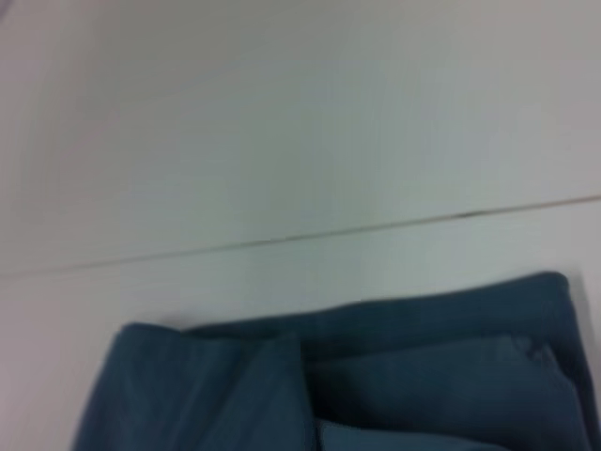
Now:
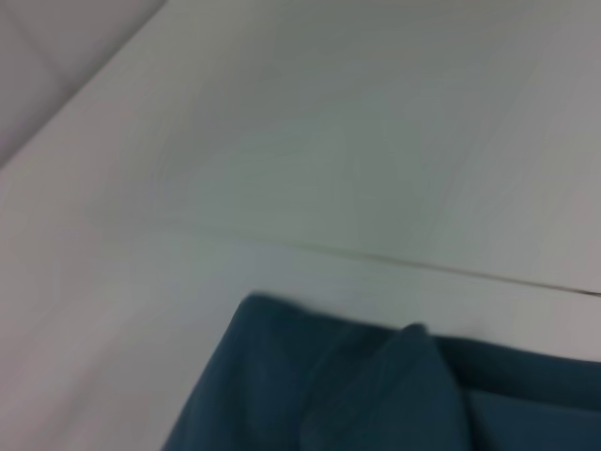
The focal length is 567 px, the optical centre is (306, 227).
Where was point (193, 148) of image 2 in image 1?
[45, 178]
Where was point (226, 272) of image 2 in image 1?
[101, 300]
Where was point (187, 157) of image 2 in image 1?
[39, 189]
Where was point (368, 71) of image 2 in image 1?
[210, 50]
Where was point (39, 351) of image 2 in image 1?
out of view
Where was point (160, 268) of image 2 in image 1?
[29, 317]
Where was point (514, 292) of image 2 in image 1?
[395, 233]
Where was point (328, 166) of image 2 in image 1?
[188, 157]
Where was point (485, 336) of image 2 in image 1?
[377, 286]
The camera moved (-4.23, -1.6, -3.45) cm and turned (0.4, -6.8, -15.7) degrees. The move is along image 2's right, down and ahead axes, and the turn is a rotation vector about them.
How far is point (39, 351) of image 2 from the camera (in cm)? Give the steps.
In image 1: out of view, so can't triangulate
Depth by eye ≈ 47.5 cm
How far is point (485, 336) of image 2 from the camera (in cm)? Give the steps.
In image 1: (377, 286)
Lens distortion: small
Corrected for the turn = (377, 286) rotated by (-0.4, 6.8, 15.7) degrees = (426, 318)
Disparity in x = 426 - 485 = -59 px
Pixels from centre = 426 - 306 = 120 px
Depth = (focal length * move right - pixels from centre * move ahead) / disparity = (567 * (-4.23) - 120 * (-3.45)) / (-59) = (-2398.41 - (-414)) / (-59) = -1984.41 / (-59) = 33.6 cm
